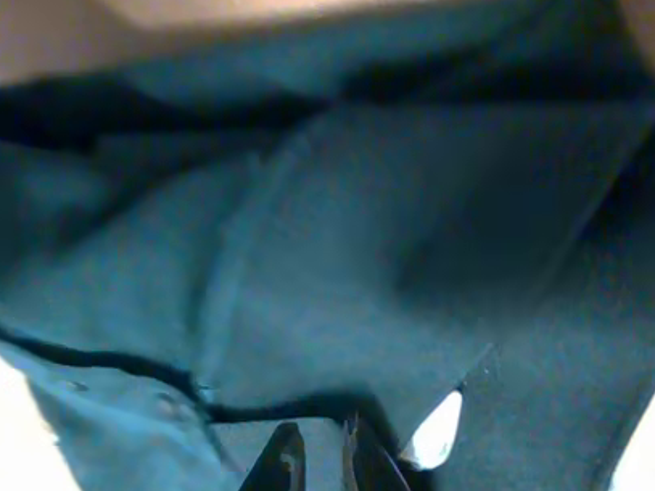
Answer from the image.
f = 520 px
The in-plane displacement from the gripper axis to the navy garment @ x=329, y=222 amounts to 2 millimeters to the right and 29 millimeters up.
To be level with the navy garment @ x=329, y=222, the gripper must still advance 47 millimeters.
